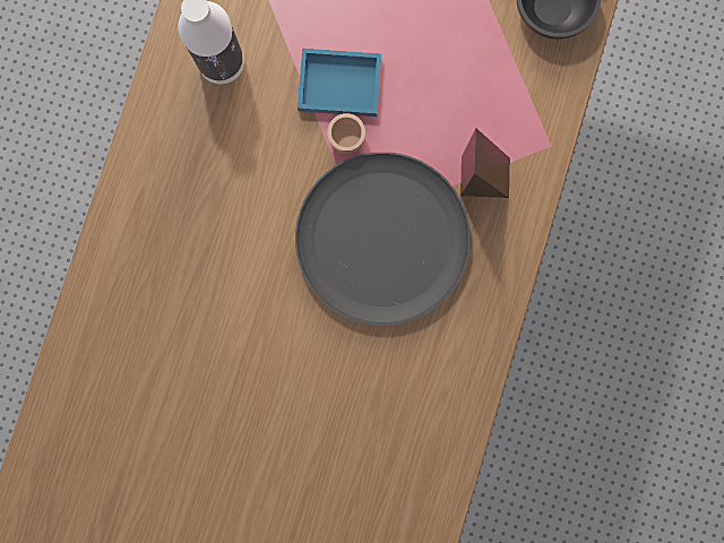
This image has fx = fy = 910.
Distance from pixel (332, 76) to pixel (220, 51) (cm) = 17 cm
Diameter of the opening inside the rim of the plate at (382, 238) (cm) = 21 cm
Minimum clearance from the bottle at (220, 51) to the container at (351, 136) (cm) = 14 cm
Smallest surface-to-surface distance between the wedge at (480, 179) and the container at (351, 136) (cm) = 12 cm
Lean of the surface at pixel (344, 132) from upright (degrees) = 89 degrees
